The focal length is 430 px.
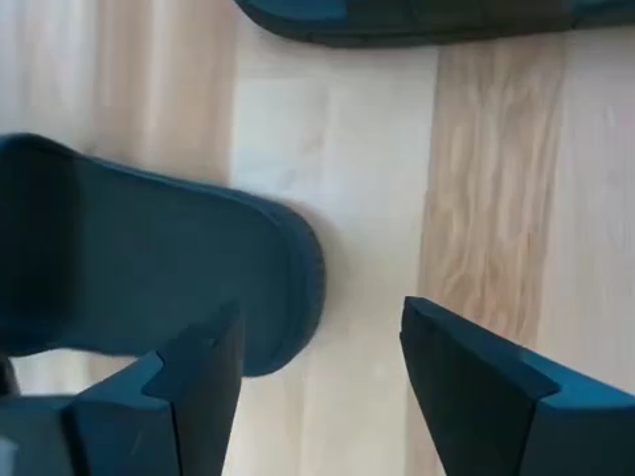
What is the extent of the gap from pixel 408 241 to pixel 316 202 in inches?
1.67

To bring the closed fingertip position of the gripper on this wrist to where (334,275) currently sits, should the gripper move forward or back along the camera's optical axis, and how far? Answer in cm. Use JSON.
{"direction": "forward", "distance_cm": 8.0}

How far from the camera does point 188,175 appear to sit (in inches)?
7.99

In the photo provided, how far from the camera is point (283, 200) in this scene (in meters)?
0.193

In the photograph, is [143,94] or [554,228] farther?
[143,94]

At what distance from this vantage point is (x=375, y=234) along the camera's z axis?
186 mm

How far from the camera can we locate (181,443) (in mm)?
59

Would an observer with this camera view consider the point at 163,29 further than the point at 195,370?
Yes

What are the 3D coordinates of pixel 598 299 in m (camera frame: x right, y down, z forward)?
(0.106, 0.023, 0.169)

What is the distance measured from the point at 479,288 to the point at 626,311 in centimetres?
5.2

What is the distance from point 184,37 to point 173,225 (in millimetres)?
90

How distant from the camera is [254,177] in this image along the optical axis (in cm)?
19.6

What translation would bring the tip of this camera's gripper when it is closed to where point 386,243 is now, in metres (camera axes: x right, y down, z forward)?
(0.027, -0.018, 0.075)

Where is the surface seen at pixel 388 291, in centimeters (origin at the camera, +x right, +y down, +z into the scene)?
(3.0, 2.3, 18.5)

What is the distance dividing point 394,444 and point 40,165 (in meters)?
0.202

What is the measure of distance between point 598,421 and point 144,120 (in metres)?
0.211

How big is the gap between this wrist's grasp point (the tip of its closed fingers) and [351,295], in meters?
0.080

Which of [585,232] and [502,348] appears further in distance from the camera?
[585,232]

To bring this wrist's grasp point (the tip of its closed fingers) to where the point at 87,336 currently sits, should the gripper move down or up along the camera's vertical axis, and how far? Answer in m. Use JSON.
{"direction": "down", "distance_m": 0.030}

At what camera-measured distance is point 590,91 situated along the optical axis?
0.166 metres

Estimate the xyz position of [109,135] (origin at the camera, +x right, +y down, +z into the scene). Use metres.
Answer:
(-0.107, -0.052, 0.212)

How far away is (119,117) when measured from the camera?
210 millimetres

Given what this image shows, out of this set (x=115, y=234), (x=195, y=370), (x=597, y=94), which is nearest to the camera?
(x=195, y=370)

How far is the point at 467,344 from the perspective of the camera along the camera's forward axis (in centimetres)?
7.8

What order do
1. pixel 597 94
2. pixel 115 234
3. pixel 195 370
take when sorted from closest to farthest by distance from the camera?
pixel 195 370 < pixel 597 94 < pixel 115 234

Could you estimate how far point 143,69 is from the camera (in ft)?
0.675

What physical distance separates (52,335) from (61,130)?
107 millimetres
